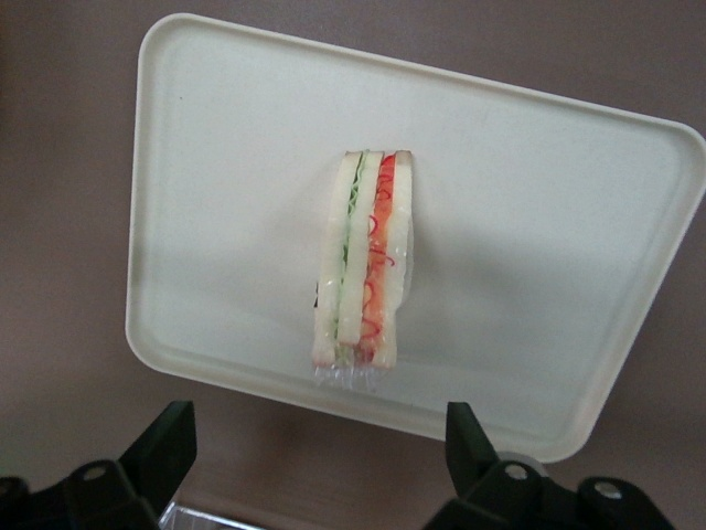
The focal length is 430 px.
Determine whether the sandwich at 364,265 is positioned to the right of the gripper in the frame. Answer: Yes
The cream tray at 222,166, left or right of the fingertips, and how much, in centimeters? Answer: For the cream tray at 222,166: 8.3 centimeters to the left.
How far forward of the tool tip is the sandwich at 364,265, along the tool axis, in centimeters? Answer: The sandwich at 364,265: 8.2 centimeters.
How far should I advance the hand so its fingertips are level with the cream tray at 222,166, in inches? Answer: The cream tray at 222,166 is 6.5 inches ahead.
